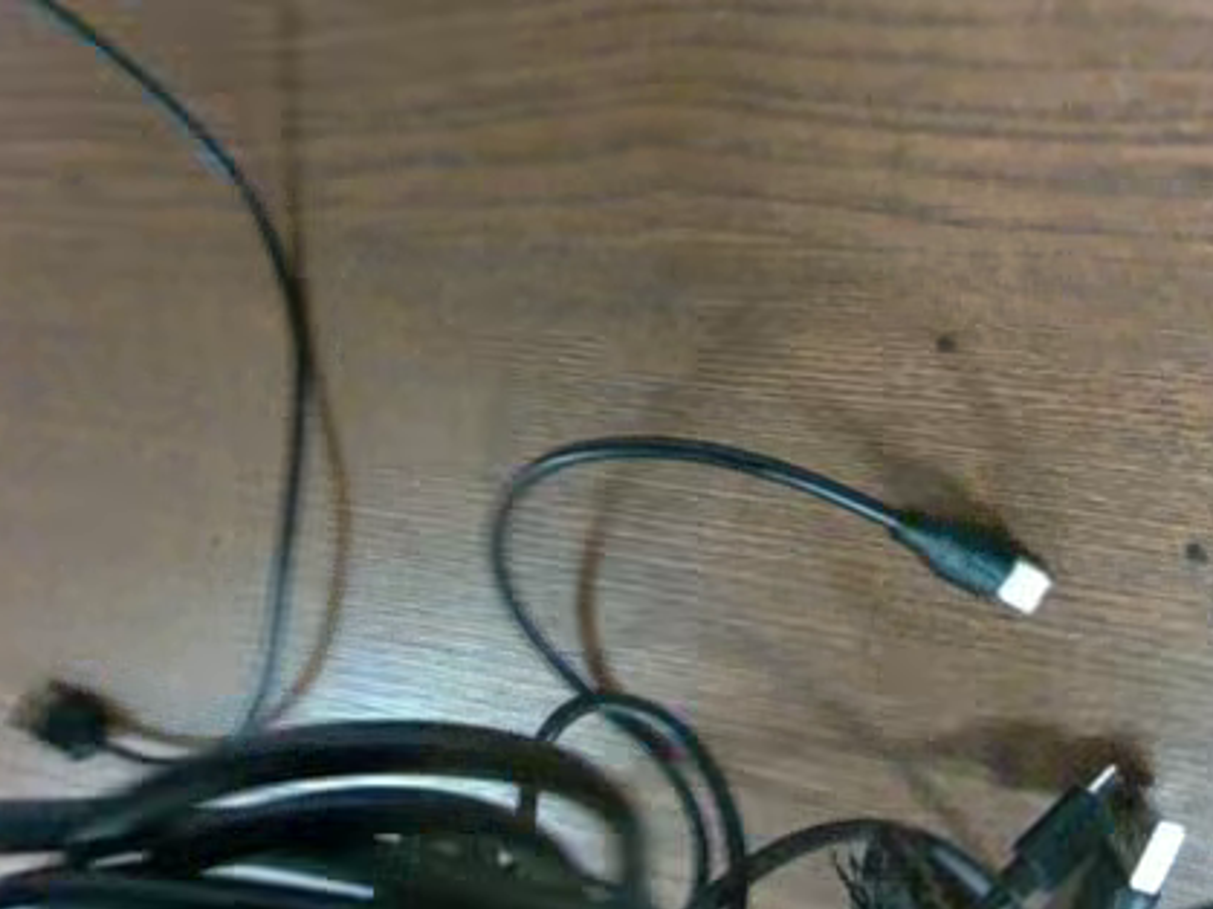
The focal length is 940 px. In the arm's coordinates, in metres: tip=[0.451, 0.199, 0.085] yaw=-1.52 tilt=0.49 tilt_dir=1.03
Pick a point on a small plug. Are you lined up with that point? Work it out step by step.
Small plug: at (971, 554)
Spot straight below the gripper: (882, 637)
Error right in the image ≈ 0.016 m
Error up in the image ≈ 0.017 m
Image right, in the arm's axes = (cos(yaw), sin(yaw)) = (cos(-1.52), sin(-1.52)) = (0.051, -0.999)
Image up, in the arm's axes = (-sin(yaw), cos(yaw)) = (0.999, 0.051)
Move = error right * image right + error up * image up = 0.016 * (0.051, -0.999) + 0.017 * (0.999, 0.051) = (0.018, -0.015) m
Target = tip + move = (0.451, 0.199) + (0.018, -0.015) = (0.469, 0.184) m
Length of the move = sqrt(0.018^2 + (-0.015)^2) = 0.023 m
Lined up (within 0.02 m)? 0.023 >= 0.02, so no
